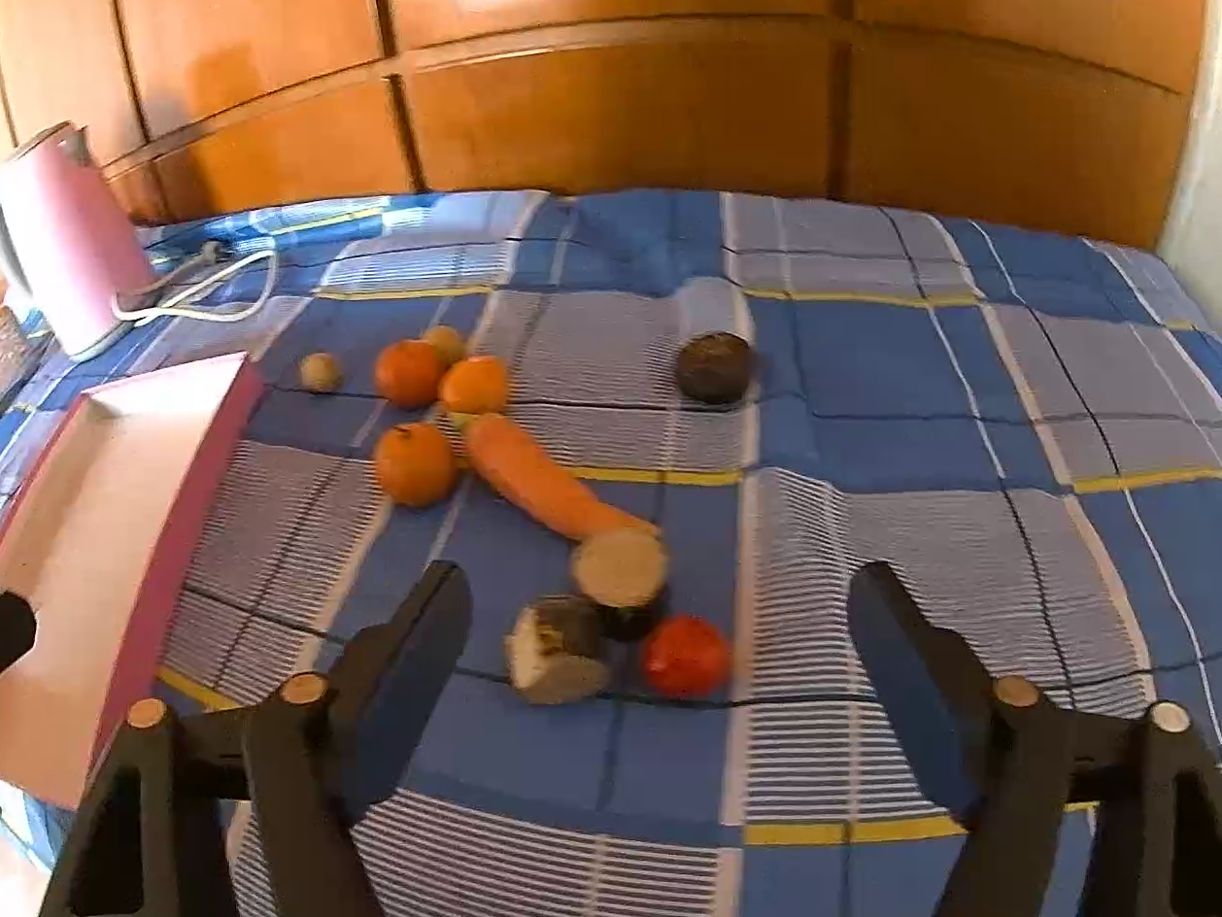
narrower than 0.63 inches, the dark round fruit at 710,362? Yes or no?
No
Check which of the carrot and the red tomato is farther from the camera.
The carrot
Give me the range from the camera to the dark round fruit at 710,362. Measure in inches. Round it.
12 inches
